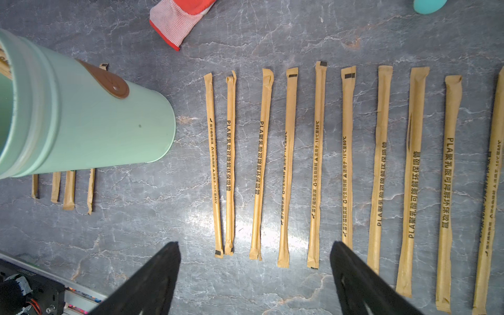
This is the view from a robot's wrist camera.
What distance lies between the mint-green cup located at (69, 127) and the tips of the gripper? 6.6 in
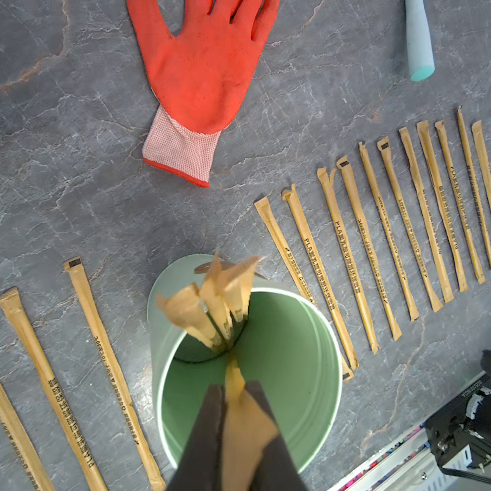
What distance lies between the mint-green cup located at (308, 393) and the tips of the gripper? 4.3 in
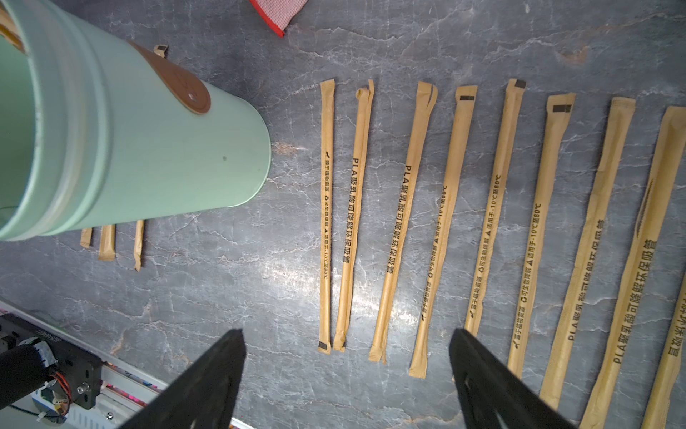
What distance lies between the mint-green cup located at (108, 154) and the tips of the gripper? 5.1 in
